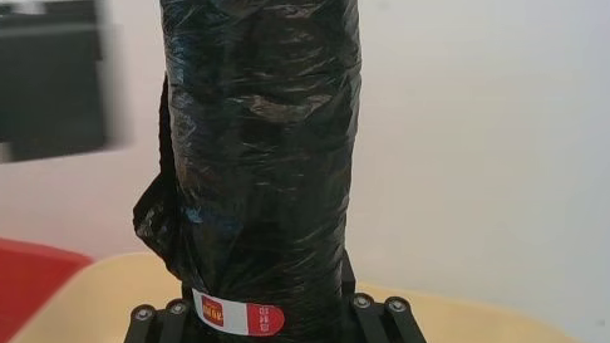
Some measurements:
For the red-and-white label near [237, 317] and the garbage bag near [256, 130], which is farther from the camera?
the red-and-white label

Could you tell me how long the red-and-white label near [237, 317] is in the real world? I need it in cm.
It's about 2.4 centimeters long.

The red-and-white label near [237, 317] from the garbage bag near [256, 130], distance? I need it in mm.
52 millimeters

